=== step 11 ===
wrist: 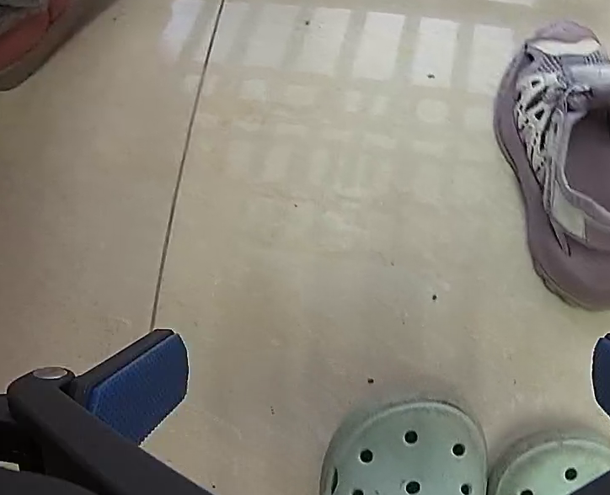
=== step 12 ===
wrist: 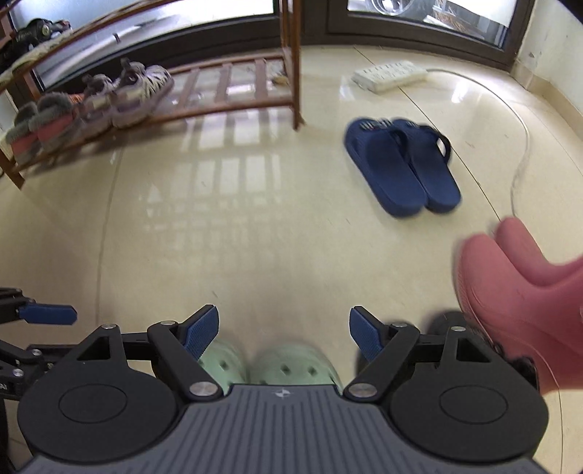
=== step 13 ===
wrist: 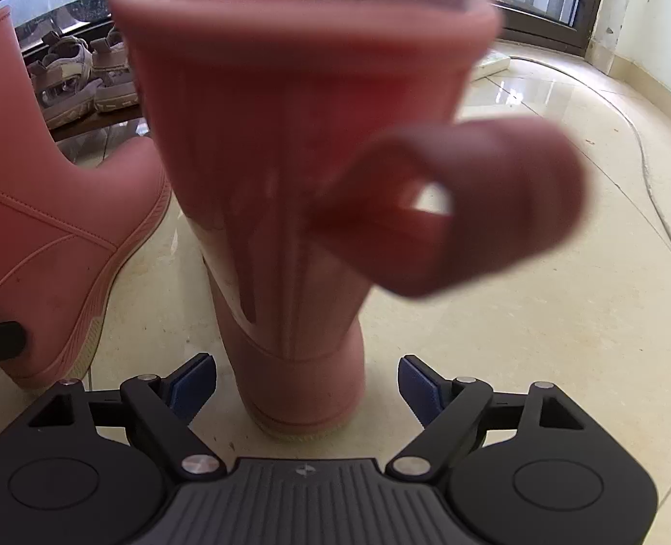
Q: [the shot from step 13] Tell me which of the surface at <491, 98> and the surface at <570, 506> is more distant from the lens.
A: the surface at <491, 98>
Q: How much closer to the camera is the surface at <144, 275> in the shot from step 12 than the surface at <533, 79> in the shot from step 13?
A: 289 mm
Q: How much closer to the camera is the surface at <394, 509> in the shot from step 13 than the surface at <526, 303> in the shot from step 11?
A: 297 mm
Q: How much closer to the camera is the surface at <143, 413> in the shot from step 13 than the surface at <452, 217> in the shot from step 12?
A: 267 mm
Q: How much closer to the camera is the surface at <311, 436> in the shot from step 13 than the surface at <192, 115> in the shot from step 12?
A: 205 mm
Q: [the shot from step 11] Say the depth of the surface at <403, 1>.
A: ~450 mm
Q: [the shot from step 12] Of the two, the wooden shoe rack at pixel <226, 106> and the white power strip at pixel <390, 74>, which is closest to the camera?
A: the wooden shoe rack
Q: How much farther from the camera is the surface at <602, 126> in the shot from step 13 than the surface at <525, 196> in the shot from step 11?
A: 146 mm
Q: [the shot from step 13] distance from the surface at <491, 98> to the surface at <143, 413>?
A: ~580 mm
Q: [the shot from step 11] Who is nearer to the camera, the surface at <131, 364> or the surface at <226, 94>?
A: the surface at <131, 364>
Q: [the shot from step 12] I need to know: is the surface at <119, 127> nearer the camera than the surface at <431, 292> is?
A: no
